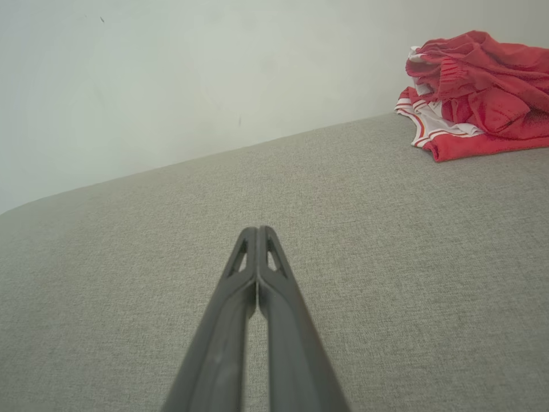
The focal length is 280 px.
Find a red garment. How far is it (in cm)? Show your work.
Location: (542, 102)
Edges: (514, 44), (526, 148)
Apparent size = sqrt((526 - 514)**2 + (148 - 44)**2) = 105 px
Physical size ~ 9.1 cm
Distance from the camera = focal length * physical size / apparent size = 280 * 9.1 / 105 = 24.3 cm
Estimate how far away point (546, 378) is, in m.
0.126
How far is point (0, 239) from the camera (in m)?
0.415
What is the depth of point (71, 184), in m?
0.708
